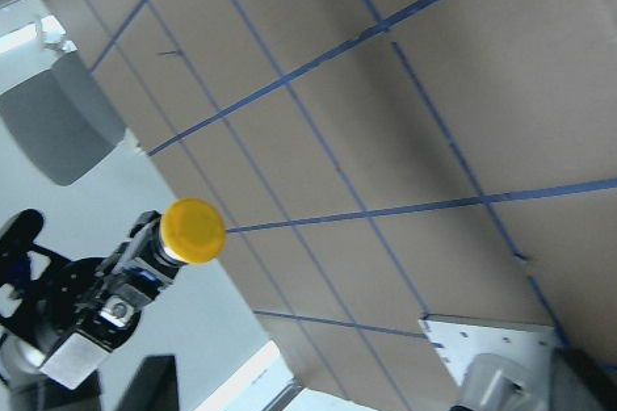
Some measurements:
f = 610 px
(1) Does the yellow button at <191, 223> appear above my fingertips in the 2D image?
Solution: Yes.
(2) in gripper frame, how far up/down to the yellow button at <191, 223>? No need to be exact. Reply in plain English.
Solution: The TCP, moving up or down in the gripper frame to center on the yellow button at <191, 223>, needs to go 3 centimetres down.
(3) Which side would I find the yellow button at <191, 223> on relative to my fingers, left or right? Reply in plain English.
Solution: To line up with the yellow button at <191, 223>, the gripper must shift left.
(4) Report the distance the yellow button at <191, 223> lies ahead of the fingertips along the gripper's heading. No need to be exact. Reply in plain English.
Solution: Along where the gripper points, the separation between its tips and the yellow button at <191, 223> is 31 centimetres.
